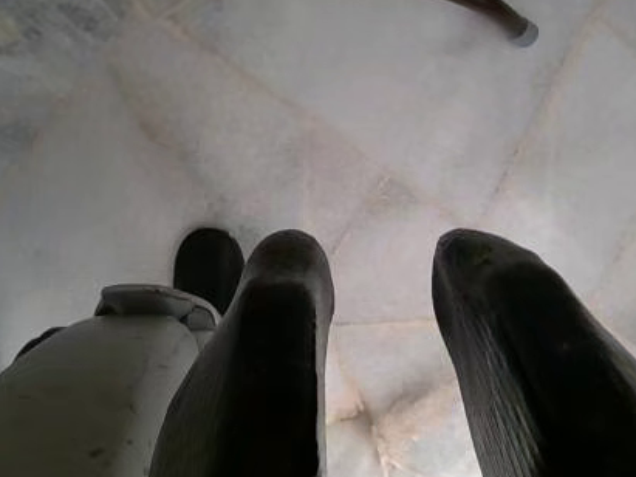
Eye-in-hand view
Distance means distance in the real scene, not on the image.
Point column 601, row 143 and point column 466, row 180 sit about 15.7cm from each other.
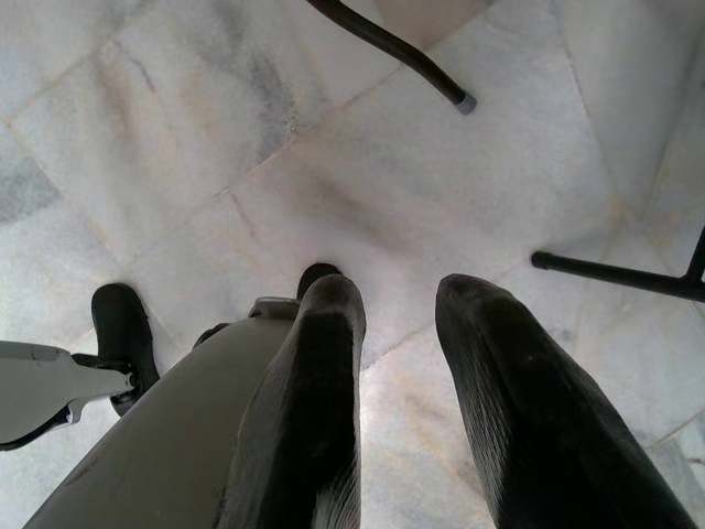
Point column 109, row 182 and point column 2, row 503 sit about 50.3cm from each other.
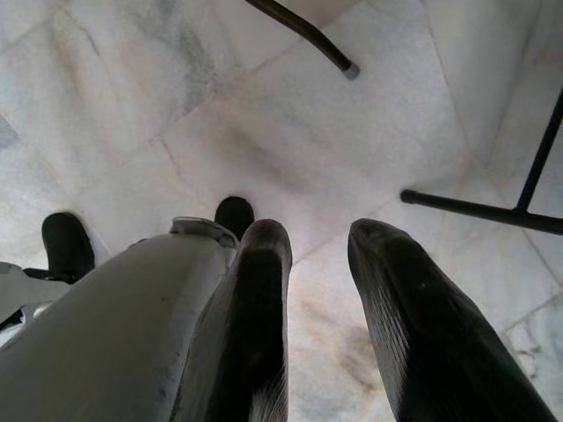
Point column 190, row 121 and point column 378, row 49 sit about 36.6cm from each other.
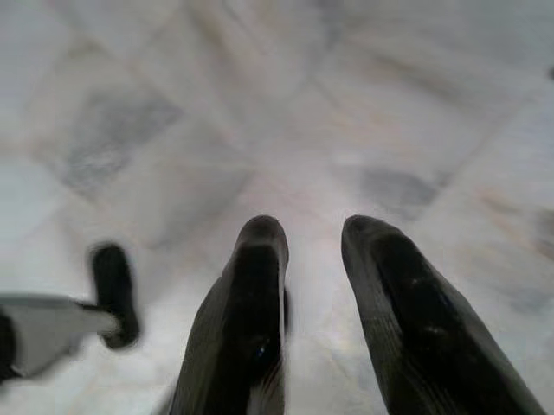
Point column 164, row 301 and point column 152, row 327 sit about 5.1cm from each other.
